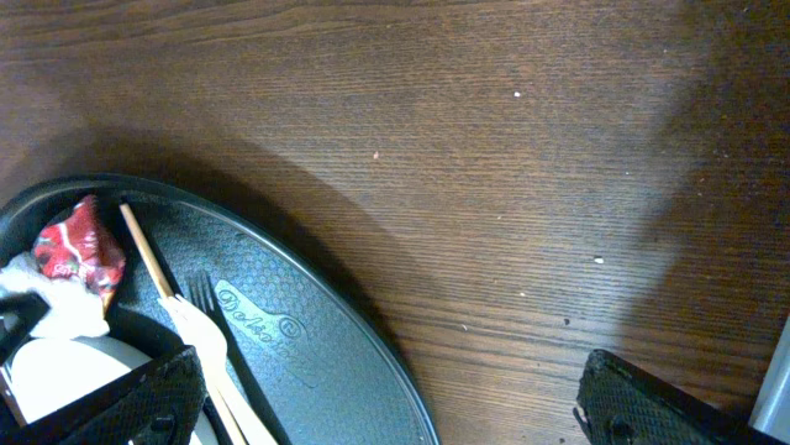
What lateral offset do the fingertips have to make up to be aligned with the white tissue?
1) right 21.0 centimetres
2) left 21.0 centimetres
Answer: 2
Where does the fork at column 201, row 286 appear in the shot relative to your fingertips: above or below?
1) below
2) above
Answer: 2
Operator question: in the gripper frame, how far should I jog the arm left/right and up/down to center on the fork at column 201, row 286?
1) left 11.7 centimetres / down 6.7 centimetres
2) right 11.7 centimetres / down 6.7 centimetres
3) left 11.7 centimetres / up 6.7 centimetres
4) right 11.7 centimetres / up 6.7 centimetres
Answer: 1
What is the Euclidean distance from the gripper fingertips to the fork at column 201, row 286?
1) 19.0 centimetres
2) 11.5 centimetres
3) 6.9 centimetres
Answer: 1
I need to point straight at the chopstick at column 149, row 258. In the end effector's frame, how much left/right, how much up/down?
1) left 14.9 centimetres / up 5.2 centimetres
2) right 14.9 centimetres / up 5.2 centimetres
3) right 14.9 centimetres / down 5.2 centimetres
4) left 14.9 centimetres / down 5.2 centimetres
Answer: 4
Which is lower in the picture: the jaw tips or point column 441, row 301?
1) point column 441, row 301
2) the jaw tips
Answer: 2
